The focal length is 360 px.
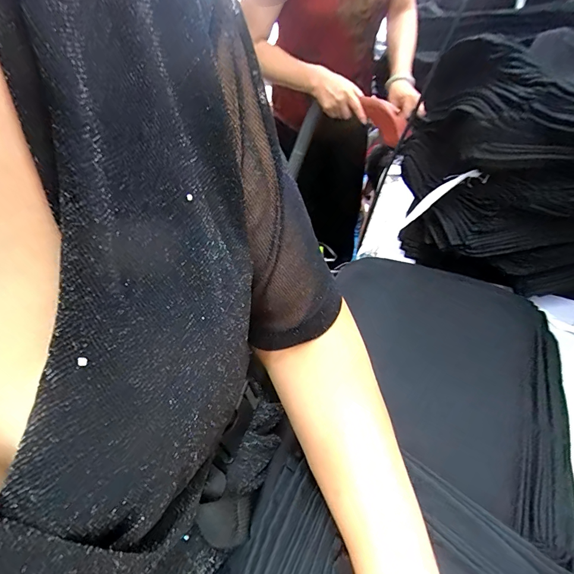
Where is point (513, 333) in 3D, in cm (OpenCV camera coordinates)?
(26.9, 5.5, 42.7)

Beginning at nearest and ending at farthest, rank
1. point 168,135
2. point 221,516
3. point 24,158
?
point 24,158, point 168,135, point 221,516

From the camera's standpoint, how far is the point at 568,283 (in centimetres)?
49.0

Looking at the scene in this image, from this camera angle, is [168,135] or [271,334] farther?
[271,334]

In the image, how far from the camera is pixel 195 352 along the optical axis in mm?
150

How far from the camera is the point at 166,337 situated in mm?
141

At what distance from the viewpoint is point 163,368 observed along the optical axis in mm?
138

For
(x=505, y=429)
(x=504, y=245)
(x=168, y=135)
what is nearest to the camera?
(x=168, y=135)

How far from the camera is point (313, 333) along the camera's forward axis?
0.271 metres

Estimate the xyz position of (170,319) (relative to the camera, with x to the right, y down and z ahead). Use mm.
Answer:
(-46, 13, 143)

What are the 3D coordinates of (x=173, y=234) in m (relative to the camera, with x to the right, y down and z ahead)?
(-0.046, -0.021, 0.145)

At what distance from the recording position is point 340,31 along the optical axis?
2.882 feet

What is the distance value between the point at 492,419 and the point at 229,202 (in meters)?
0.382

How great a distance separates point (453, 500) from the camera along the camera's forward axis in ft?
0.940

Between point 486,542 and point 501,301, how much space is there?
0.279m

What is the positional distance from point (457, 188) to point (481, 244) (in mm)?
93

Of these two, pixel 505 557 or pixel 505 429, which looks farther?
pixel 505 429

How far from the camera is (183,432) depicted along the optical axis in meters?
0.143

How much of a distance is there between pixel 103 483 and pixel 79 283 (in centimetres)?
7.1

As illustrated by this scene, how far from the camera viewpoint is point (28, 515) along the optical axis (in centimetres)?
11.9

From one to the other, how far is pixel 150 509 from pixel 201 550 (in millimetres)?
139

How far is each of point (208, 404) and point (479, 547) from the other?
257 mm

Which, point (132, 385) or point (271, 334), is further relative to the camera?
point (271, 334)
